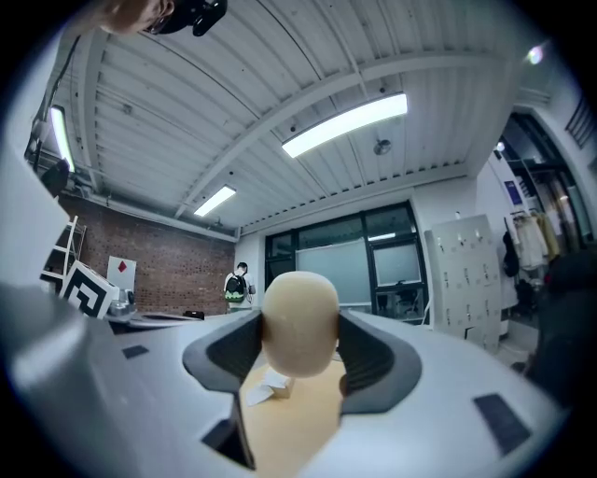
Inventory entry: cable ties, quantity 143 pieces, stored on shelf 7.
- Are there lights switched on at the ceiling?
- Yes, several long ceiling lights are on.
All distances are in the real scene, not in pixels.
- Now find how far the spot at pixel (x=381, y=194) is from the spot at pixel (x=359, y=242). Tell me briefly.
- Looks like 3.2 feet.
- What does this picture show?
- A wide fisheye view shows a gripper holding a smooth, rounded, cream-coloured object in a room with a white ribbed ceiling, a brick wall, large windows and a person standing in the background.
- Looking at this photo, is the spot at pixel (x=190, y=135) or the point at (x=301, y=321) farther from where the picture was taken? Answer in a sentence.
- It's the spot at pixel (x=190, y=135).
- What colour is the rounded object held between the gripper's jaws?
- It is a pale cream or beige colour.
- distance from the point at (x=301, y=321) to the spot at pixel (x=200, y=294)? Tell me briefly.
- 13.1 feet
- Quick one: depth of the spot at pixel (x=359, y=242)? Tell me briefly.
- Roughly 8.5 feet.
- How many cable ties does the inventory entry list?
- 143 pieces
